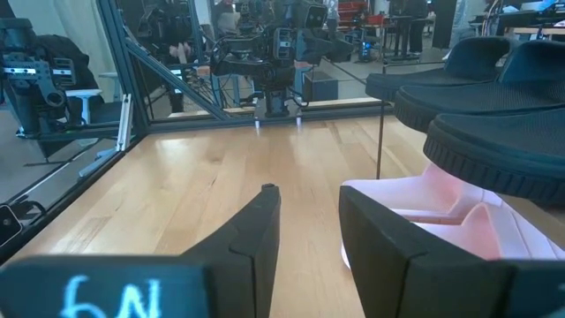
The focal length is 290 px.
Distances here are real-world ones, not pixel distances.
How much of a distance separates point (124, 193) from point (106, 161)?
15.9 cm

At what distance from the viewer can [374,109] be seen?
77.2 centimetres

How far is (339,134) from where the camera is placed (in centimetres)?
65.1

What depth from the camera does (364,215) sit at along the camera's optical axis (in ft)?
0.274

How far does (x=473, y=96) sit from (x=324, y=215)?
220mm

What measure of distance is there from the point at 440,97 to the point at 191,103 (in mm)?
711

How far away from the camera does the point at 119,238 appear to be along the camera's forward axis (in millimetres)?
375

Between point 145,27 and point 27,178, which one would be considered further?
point 145,27

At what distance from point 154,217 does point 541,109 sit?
44.8cm

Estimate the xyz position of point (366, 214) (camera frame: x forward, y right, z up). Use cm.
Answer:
(8.3, 2.5, -1.6)

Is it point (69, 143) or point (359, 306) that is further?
point (69, 143)

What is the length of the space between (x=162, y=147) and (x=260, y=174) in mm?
293

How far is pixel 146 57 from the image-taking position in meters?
0.653

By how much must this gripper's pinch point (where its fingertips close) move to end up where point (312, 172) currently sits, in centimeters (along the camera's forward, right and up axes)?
(39.0, 4.3, -0.5)

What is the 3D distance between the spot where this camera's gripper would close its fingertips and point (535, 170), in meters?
0.127

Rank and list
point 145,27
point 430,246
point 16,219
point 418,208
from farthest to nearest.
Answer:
1. point 145,27
2. point 16,219
3. point 418,208
4. point 430,246

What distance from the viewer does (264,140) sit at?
2.159 feet

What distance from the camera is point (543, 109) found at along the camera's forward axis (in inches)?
8.84

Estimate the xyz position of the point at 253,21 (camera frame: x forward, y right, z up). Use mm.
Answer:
(623, -59, 298)

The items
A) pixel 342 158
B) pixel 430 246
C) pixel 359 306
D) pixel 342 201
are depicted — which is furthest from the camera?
pixel 342 158

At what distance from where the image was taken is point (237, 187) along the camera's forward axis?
474 mm

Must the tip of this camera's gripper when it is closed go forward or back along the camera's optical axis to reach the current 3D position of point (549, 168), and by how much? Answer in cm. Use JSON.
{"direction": "forward", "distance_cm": 3.6}

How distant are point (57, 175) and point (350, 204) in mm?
647

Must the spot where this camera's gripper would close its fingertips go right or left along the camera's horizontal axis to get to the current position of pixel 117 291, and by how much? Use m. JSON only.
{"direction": "left", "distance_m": 0.031}

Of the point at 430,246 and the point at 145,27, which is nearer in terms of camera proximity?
the point at 430,246

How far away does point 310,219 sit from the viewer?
0.385 m

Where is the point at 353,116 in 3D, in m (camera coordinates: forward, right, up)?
(0.766, 0.192, 0.114)
